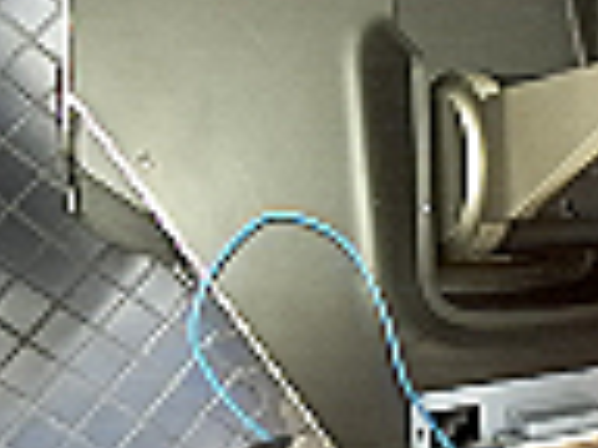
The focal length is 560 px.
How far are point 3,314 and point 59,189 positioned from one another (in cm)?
14.7

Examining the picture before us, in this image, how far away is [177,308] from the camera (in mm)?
673

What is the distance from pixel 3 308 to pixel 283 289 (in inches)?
16.18

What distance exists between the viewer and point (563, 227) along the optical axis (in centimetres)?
34.0

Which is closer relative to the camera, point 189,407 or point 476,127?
point 476,127

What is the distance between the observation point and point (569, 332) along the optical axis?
40.2cm

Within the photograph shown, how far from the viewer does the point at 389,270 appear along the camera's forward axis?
0.377 m

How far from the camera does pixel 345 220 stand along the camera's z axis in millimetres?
381

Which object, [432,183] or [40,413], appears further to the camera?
[40,413]

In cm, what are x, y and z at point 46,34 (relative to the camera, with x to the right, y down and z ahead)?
(-27.3, -20.7, 65.1)

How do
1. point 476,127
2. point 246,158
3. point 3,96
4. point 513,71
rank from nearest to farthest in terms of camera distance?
point 476,127 < point 246,158 < point 513,71 < point 3,96

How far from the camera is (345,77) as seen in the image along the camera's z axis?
0.396 m

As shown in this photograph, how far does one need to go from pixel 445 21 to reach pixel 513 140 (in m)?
0.195

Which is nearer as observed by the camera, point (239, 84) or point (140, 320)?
point (239, 84)

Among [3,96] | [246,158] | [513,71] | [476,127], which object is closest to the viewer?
[476,127]

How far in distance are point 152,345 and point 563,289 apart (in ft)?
1.508

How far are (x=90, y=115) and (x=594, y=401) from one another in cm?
40.7

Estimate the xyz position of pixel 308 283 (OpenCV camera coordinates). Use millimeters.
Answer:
(7, 40, 373)

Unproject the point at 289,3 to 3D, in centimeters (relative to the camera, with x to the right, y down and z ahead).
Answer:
(-0.5, -15.4, 39.8)

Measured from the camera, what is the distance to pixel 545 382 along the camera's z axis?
0.393 meters

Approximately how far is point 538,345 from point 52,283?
1.686ft

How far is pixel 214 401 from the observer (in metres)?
0.675

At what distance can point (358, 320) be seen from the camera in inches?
14.93
